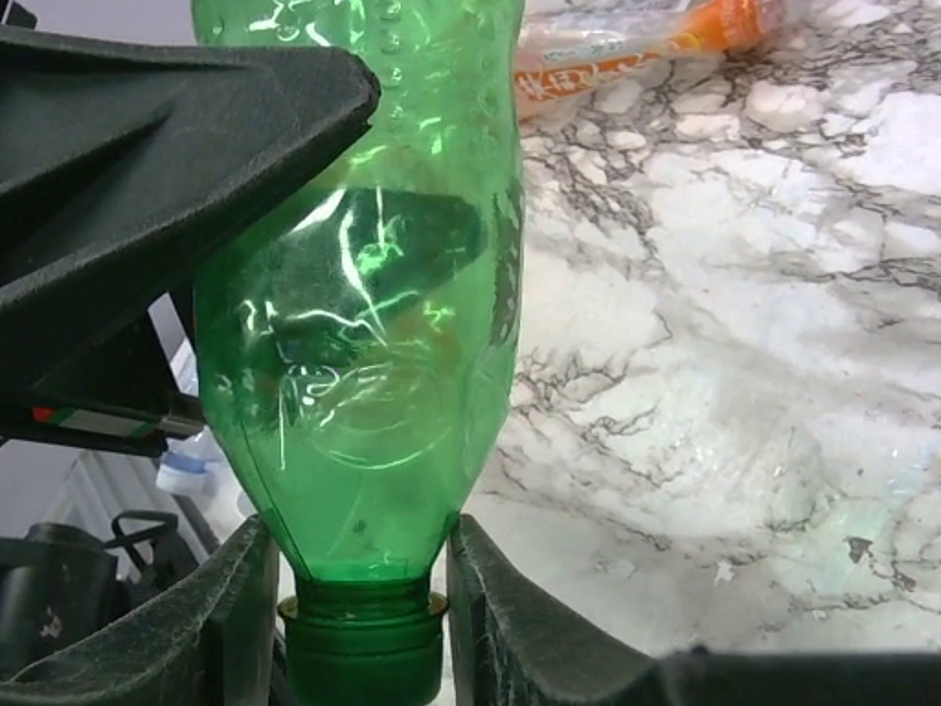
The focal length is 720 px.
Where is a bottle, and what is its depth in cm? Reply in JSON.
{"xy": [359, 318], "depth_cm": 12.2}
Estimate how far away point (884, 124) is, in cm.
29.0
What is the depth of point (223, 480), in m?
0.512
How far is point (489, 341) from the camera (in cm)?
13.4
